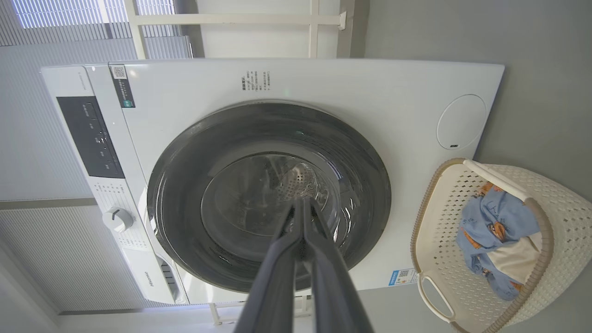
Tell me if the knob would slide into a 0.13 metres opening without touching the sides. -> yep
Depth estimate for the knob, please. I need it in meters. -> It's about 0.433 metres away.
